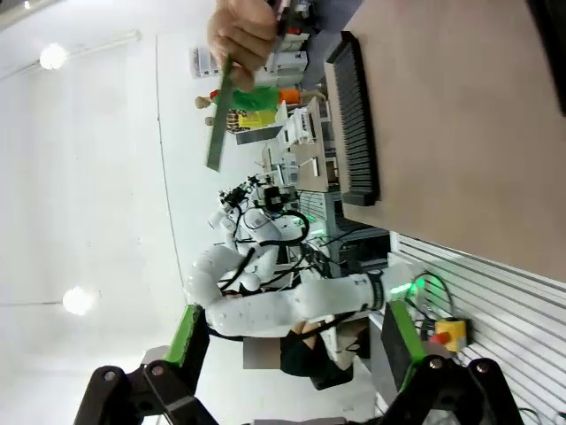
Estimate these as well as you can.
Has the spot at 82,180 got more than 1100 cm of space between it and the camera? no
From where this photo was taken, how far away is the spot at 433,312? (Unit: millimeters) 852 mm
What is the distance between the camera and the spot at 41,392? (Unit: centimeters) 307.1 cm
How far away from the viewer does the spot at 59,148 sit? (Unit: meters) 4.470 m
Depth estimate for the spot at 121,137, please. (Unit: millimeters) 4696 mm
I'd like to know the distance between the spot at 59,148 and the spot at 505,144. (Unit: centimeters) 601.1 cm
